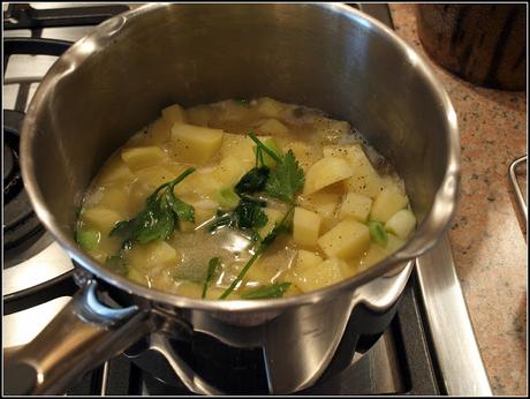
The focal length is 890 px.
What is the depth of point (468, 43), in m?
0.542
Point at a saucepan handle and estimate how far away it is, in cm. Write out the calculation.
Pixel: (74, 344)
Opposite edges: (4, 386), (137, 306)
Size in the image = sqrt((137 - 4)**2 + (386 - 306)**2) = 155 px
Actual size ~ 6.4 cm
Distance from the camera = focal length * actual size / size in the image = 890 * 6.4 / 155 = 36.7 cm
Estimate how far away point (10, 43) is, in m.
0.552
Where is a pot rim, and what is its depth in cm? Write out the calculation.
Pixel: (166, 298)
Opposite edges: (21, 156), (456, 194)
Size in the image = sqrt((456 - 21)**2 + (194 - 156)**2) = 437 px
Actual size ~ 18.9 cm
Distance from the camera = focal length * actual size / size in the image = 890 * 18.9 / 437 = 38.5 cm
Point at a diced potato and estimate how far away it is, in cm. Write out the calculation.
Pixel: (195, 143)
Opposite edges: (172, 138), (220, 145)
Size in the image = sqrt((220 - 172)**2 + (145 - 138)**2) = 49 px
Actual size ~ 2.8 cm
Distance from the camera = focal length * actual size / size in the image = 890 * 2.8 / 49 = 50.9 cm
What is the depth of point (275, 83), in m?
0.535
